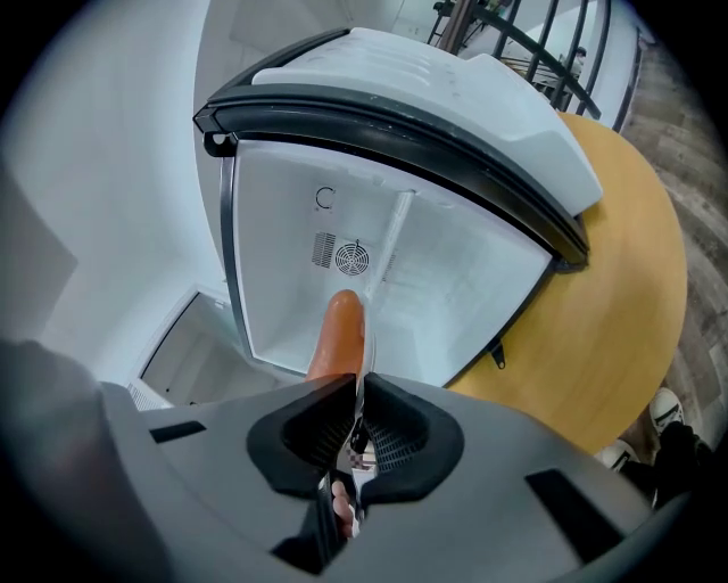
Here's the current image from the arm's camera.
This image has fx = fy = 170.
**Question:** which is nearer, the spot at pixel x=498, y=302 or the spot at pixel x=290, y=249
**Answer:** the spot at pixel x=498, y=302

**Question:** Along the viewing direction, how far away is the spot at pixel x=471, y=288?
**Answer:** approximately 0.321 metres

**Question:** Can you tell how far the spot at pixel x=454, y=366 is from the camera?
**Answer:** approximately 0.307 metres

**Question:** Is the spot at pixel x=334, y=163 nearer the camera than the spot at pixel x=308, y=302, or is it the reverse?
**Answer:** the spot at pixel x=334, y=163

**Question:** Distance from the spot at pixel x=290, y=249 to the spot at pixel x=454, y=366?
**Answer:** approximately 0.428 metres

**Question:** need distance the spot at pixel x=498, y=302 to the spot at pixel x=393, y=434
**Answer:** approximately 0.266 metres

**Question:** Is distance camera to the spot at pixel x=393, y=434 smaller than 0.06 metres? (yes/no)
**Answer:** no

